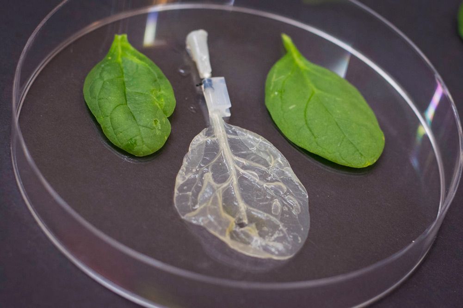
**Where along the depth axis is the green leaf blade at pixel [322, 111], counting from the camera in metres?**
0.315

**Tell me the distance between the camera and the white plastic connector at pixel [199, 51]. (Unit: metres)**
0.328

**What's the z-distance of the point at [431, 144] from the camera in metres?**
0.330

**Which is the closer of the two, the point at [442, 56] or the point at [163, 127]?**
point at [163, 127]

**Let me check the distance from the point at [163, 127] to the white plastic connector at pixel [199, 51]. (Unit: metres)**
0.041

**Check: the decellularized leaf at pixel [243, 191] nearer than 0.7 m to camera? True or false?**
True.

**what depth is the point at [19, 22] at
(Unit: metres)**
0.331

